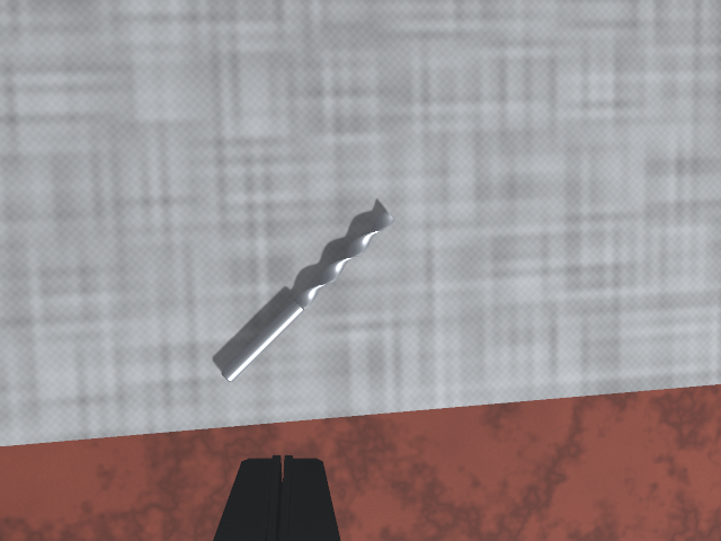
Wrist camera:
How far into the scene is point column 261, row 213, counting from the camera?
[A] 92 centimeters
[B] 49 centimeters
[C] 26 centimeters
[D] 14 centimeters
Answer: C
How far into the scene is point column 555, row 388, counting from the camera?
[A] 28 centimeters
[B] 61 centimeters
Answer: A
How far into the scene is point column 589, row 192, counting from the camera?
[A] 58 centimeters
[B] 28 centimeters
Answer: B
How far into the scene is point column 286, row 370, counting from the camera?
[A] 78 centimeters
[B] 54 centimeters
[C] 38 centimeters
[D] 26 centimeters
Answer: D
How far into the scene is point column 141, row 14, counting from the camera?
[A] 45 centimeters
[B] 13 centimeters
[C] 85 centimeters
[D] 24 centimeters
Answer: D
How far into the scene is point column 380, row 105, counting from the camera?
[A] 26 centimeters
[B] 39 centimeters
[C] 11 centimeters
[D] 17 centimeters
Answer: A
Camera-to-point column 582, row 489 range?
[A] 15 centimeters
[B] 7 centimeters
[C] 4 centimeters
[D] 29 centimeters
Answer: D
